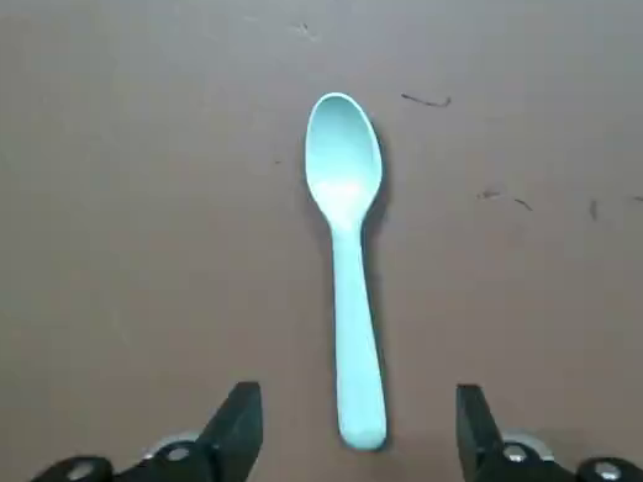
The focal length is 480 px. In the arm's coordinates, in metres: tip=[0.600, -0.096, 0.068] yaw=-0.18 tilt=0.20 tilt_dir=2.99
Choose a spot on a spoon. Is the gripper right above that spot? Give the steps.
Spoon: pixel (349, 266)
Spot straight below the gripper: (396, 336)
Gap right in the image ≈ -0.019 m
Gap up in the image ≈ 0.032 m
Image right, in the arm's axes = (cos(yaw), sin(yaw)) = (cos(-0.18), sin(-0.18)) = (0.984, -0.179)
Image up, in the arm's axes = (-sin(yaw), cos(yaw)) = (0.179, 0.984)
Move = gap right * image right + gap up * image up = -0.019 * (0.984, -0.179) + 0.032 * (0.179, 0.984) = (-0.013, 0.035) m
New position = tip + move = (0.600, -0.096) + (-0.013, 0.035) = (0.587, -0.061) m
Distance to move = sqrt((-0.013)^2 + 0.035^2) = 0.037 m
Lined up (within 0.02 m)? 0.037 >= 0.02, so no
